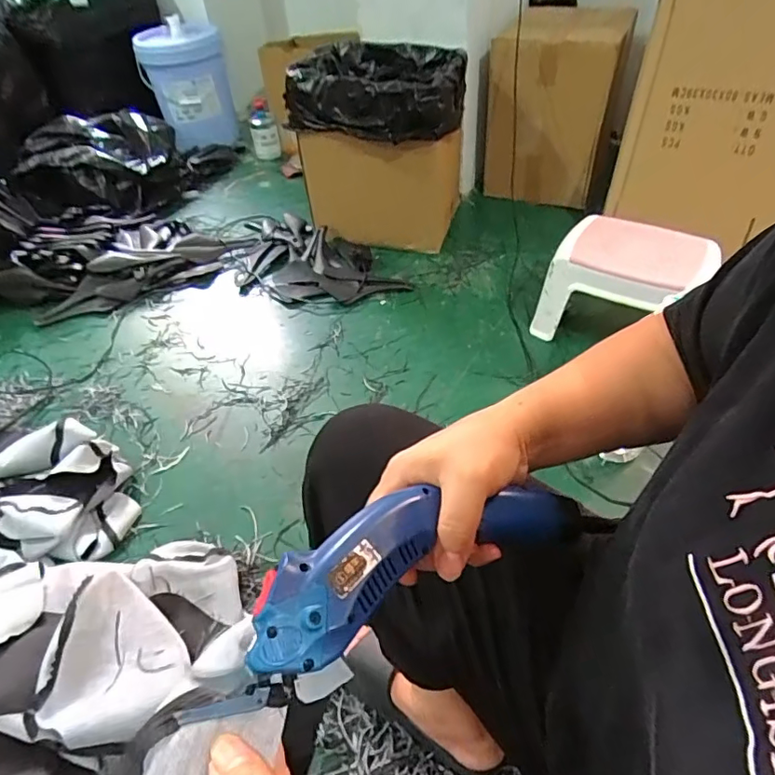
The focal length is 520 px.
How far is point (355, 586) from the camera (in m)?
0.266
